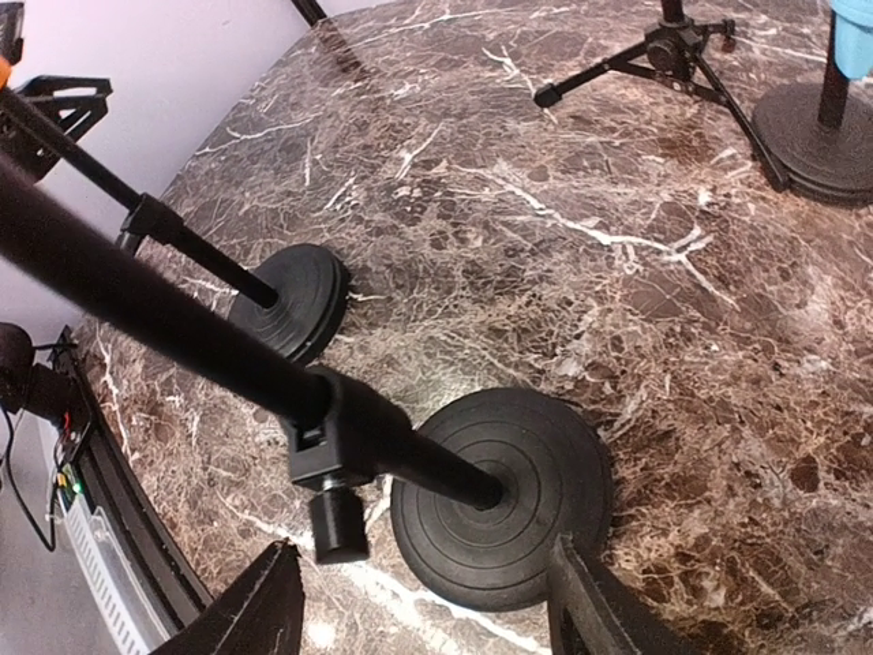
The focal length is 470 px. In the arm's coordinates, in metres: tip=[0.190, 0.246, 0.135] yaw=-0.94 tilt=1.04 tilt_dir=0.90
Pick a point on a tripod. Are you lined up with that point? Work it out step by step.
Tripod: at (674, 44)
Spot straight below the gripper: (532, 569)
Gap right in the image ≈ 0.149 m
Gap up in the image ≈ 0.277 m
Image right, in the arm's axes = (cos(yaw), sin(yaw)) = (cos(-0.94), sin(-0.94)) = (0.590, -0.808)
Image up, in the arm's axes = (-sin(yaw), cos(yaw)) = (0.808, 0.590)
Move = gap right × image right + gap up × image up = 0.149 × (0.590, -0.808) + 0.277 × (0.808, 0.590) = (0.312, 0.043) m
Goal = tip + move = (0.190, 0.246) + (0.312, 0.043) = (0.502, 0.289) m
Distance to move = √(0.312² + 0.043²) = 0.315 m
Lined up (within 0.02 m)? 0.315 ≥ 0.02, so no
